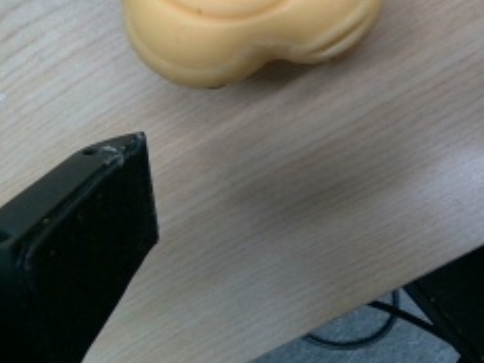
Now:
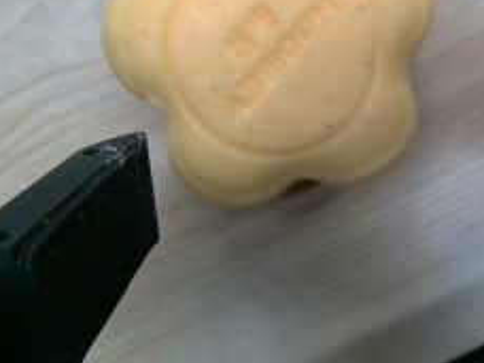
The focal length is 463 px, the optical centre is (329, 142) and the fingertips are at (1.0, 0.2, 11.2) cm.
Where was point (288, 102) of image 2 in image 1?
out of view
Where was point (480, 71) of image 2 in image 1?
out of view
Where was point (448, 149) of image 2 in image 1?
[431, 39]
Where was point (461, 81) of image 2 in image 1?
out of view
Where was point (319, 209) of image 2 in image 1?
[298, 107]
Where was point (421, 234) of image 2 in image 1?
[406, 132]
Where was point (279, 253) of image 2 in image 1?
[259, 157]
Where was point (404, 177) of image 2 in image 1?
[386, 70]
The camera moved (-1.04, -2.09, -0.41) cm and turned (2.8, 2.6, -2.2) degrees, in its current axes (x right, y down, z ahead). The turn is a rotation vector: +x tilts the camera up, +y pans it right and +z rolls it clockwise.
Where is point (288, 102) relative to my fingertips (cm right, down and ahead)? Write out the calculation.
In image 1: out of view, so can't triangulate
Depth: about 8.4 cm
Right of the camera = (x - centre x) * depth / focal length = (288 - 329) * 8.4 / 463 = -0.7 cm
Down from the camera = (y - centre y) * depth / focal length = (102 - 142) * 8.4 / 463 = -0.7 cm
Offset = (right, down, depth) - fingertips = (-0.7, -0.7, 8.4) - (1.0, 0.2, 11.2) = (-1.7, -0.9, -2.8) cm
Would closing now pinch that exact spot? maybe
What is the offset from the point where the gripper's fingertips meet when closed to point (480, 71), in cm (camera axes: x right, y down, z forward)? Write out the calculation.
In image 1: out of view, so can't triangulate
Depth: about 11.7 cm
Right of the camera = (x - centre x) * depth / focal length = (480 - 329) * 11.7 / 463 = 3.8 cm
Down from the camera = (y - centre y) * depth / focal length = (71 - 142) * 11.7 / 463 = -1.8 cm
Offset = (right, down, depth) - fingertips = (3.8, -1.8, 11.7) - (1.0, 0.2, 11.2) = (2.8, -2.0, 0.5) cm
Would closing now pinch that exact spot? maybe
